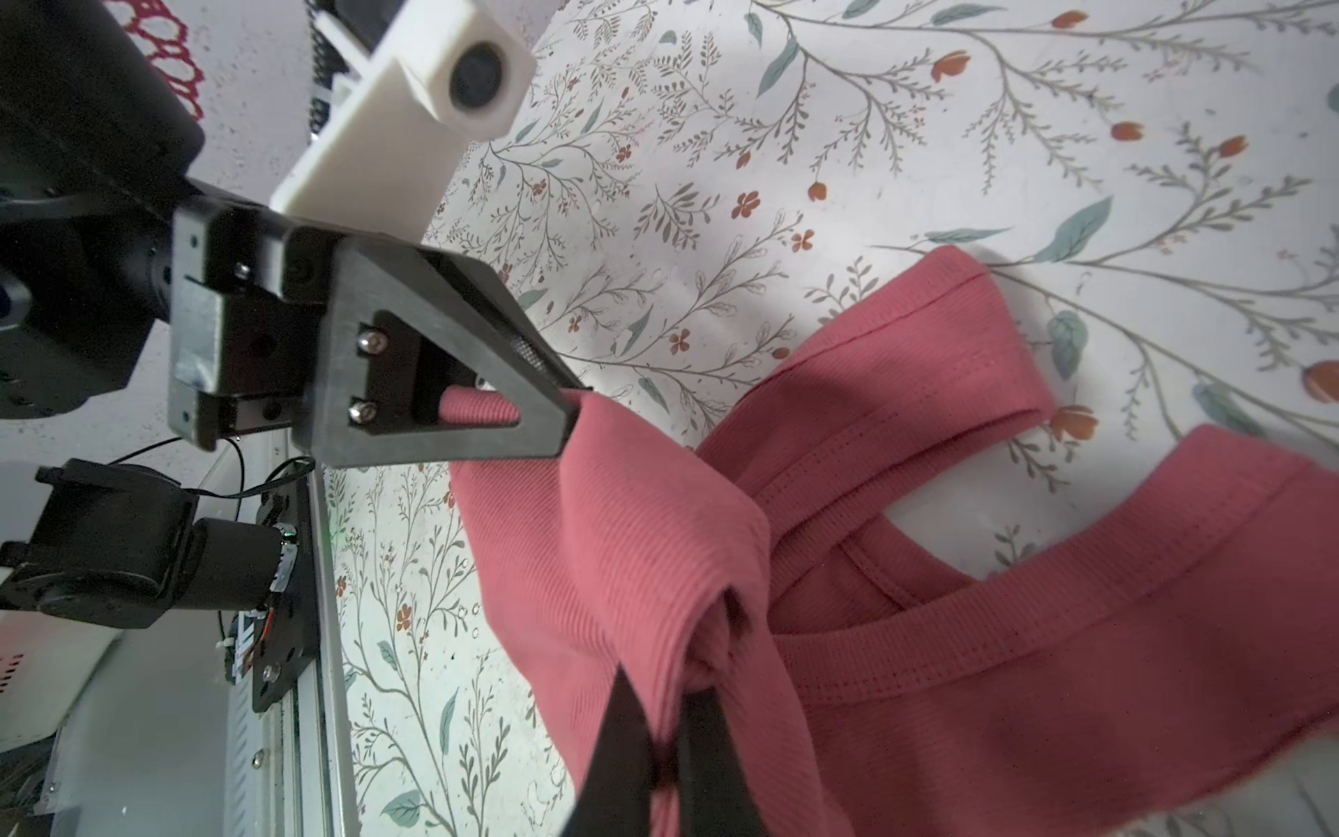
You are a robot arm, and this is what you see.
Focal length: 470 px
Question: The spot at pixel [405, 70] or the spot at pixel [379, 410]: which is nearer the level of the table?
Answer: spot at pixel [379, 410]

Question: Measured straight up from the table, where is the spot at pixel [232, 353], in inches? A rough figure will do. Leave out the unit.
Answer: 6

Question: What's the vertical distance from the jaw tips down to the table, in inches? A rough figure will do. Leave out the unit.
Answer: 4

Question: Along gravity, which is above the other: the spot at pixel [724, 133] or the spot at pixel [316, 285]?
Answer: spot at pixel [316, 285]

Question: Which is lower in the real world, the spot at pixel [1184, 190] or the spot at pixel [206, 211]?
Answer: spot at pixel [1184, 190]

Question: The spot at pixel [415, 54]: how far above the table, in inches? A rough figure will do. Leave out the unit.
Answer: 6

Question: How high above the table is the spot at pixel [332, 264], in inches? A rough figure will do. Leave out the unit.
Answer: 6

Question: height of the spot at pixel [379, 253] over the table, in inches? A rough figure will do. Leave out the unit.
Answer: 5

